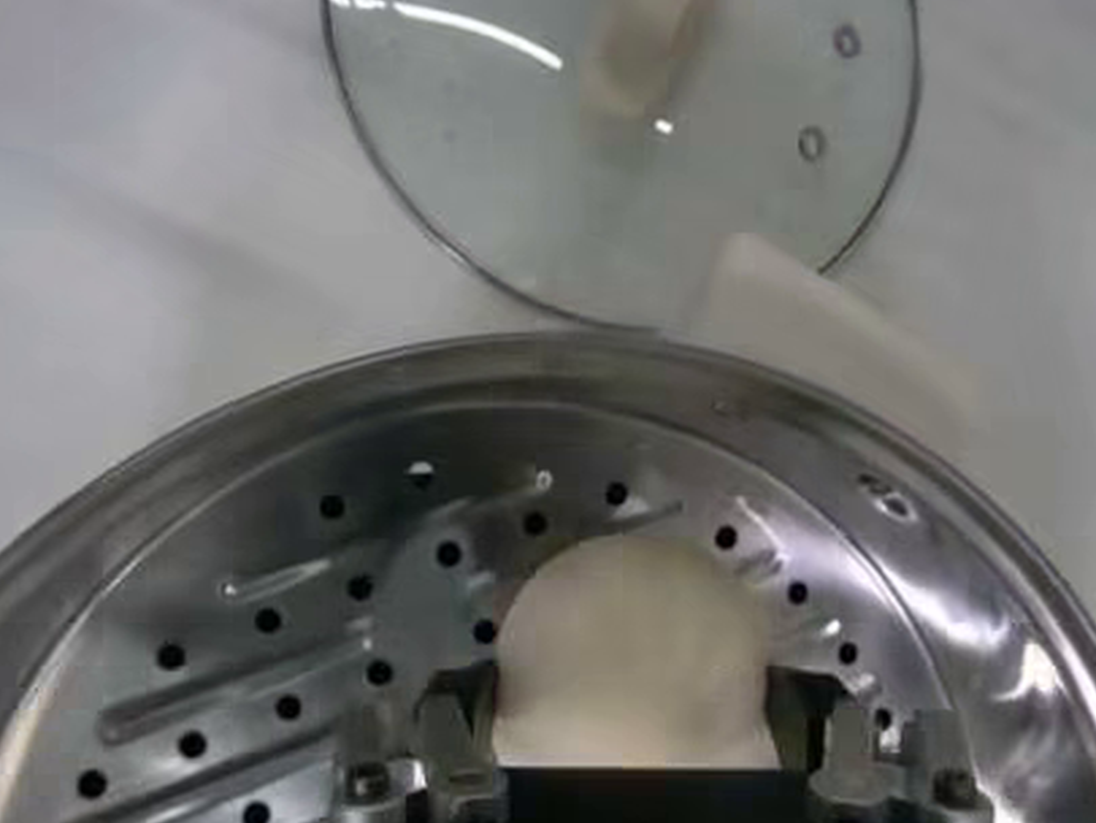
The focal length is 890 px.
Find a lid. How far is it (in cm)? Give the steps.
Location: (607, 120)
Endpoints: (369, 150), (902, 150)
Apparent span = 902 - 369 = 533 px
Real span ≈ 25.3 cm
Distance = focal length × real span / apparent span = 890 × 25.3 / 533 = 42.2 cm
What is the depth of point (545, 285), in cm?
39.2
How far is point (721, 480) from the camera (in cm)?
25.6
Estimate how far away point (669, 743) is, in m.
0.220
